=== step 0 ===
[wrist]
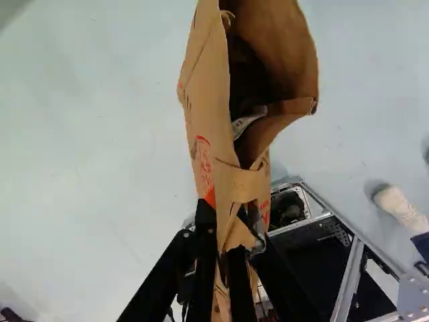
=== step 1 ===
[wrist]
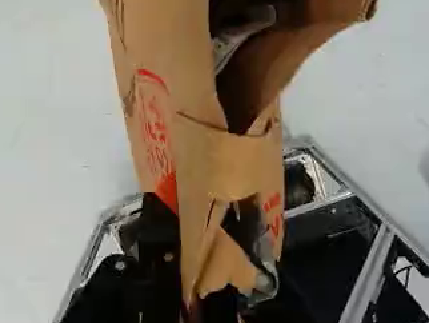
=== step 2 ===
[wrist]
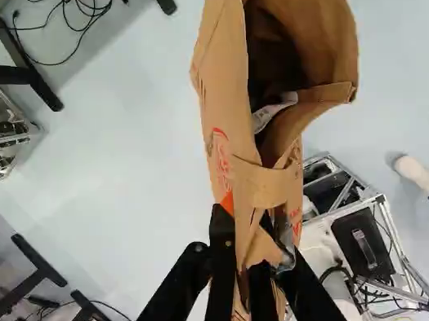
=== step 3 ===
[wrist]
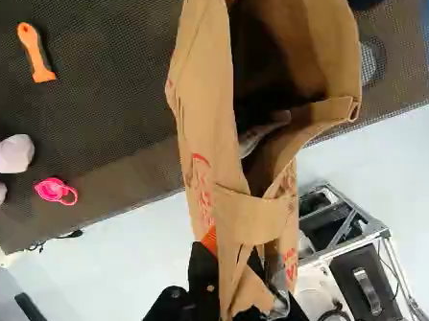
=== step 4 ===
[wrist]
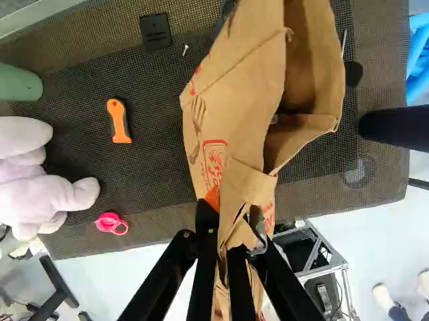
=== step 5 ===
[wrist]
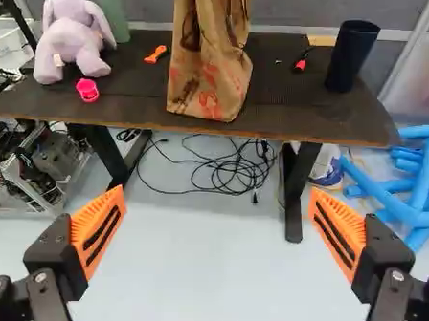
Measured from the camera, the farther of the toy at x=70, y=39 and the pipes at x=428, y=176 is the pipes.
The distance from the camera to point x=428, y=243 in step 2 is 1.051 m.
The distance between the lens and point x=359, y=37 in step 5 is 0.506 m.
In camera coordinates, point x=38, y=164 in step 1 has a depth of 0.807 m.
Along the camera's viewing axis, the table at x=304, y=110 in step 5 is 0.588 m out.
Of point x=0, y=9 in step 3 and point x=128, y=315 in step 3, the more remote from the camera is point x=128, y=315 in step 3.
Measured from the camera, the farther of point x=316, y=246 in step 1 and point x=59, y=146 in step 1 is point x=59, y=146 in step 1.
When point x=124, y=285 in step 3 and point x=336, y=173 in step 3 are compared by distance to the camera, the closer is point x=336, y=173 in step 3.
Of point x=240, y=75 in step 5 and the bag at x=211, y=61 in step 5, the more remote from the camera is point x=240, y=75 in step 5.
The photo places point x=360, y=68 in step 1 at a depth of 0.786 m.
